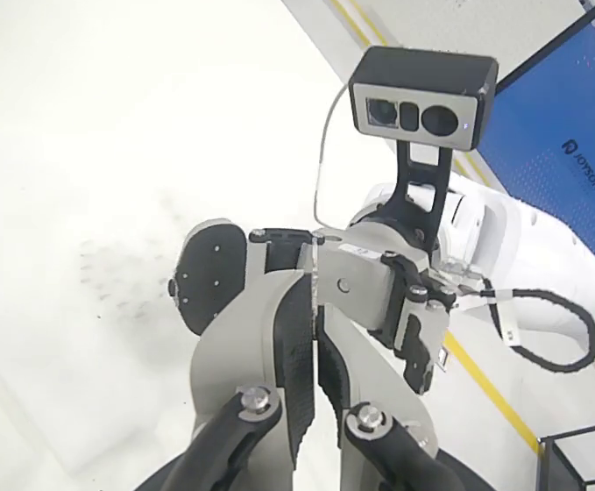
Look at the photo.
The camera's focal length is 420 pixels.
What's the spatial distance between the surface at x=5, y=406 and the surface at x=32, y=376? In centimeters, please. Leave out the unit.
2.0
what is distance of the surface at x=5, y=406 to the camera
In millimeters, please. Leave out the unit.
211
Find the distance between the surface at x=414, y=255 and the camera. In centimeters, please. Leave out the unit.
23.9
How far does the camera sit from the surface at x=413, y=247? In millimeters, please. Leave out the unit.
252
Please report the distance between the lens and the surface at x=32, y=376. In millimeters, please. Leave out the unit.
226
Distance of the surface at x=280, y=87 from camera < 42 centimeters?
No.
